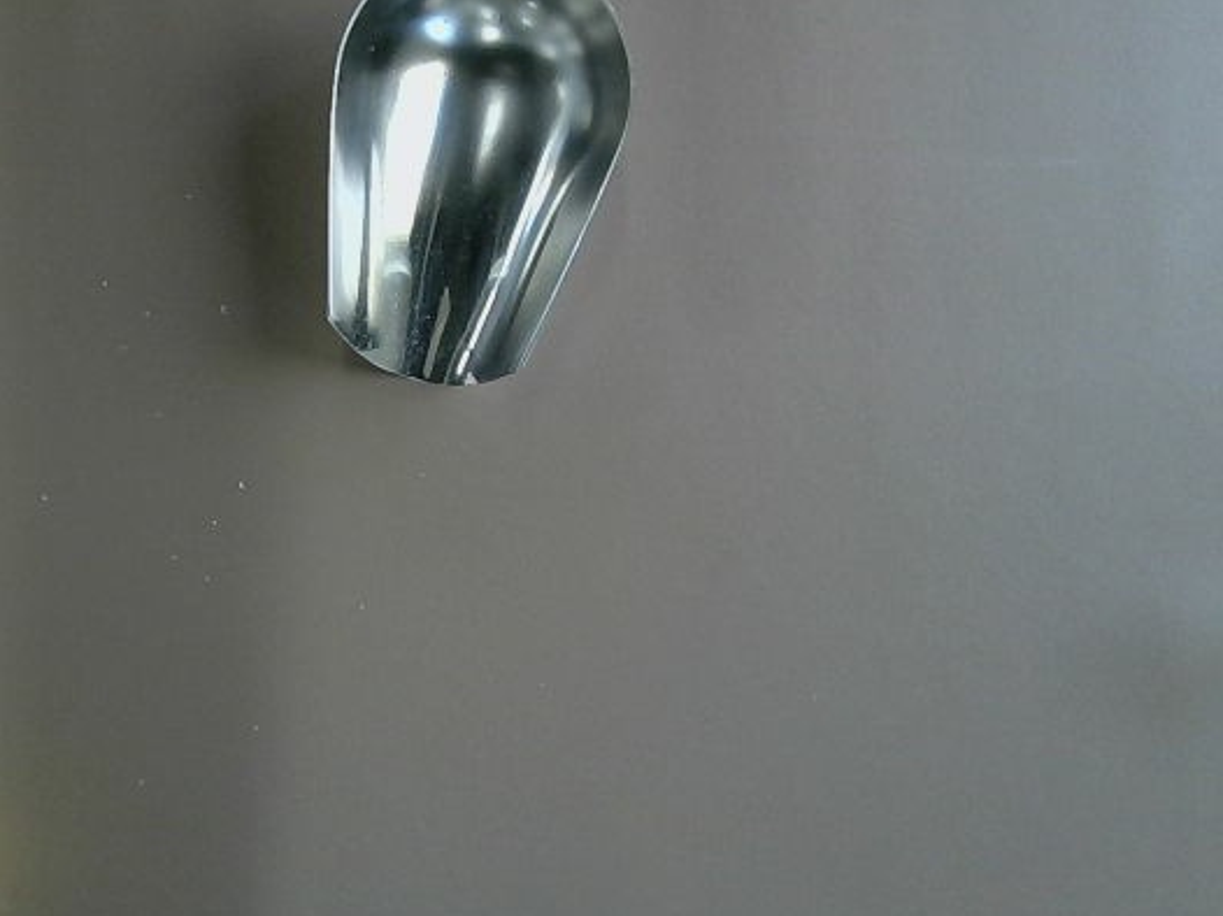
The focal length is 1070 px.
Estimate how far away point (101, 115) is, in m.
0.387
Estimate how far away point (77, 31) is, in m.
0.387
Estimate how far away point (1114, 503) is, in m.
0.383
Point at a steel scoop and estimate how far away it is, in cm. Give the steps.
Location: (484, 75)
Edges: (336, 92), (629, 99)
Span in the image = √((629 − 336)² + (99 − 92)²) = 293 px
Real span ≈ 9.5 cm
Depth = focal length × real span ÷ span in the image = 1070 × 9.5 ÷ 293 = 34.7 cm
